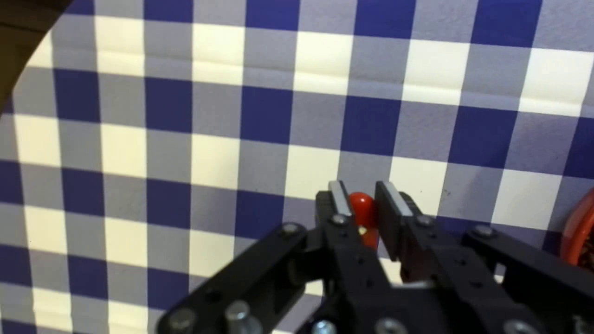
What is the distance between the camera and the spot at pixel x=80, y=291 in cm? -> Approx. 33.3 cm.
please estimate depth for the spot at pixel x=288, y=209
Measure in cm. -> Approx. 28.5 cm.
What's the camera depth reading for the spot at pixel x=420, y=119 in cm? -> Approx. 25.5 cm.
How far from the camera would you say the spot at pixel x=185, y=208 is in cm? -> Approx. 29.8 cm.
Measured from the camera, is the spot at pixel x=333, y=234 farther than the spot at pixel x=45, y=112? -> No.
